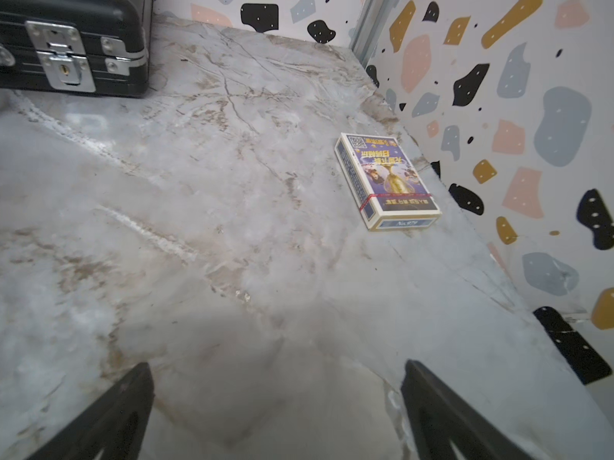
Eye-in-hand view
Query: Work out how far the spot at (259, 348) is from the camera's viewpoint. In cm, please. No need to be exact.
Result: 14 cm
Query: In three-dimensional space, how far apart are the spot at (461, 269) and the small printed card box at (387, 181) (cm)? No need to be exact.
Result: 9 cm
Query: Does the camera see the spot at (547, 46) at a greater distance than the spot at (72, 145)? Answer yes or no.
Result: yes
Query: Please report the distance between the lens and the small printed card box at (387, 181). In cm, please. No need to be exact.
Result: 22 cm
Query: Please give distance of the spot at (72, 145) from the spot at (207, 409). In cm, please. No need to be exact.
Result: 18 cm
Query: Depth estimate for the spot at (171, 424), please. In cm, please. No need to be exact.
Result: 11 cm
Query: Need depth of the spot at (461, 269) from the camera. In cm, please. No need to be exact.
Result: 22 cm
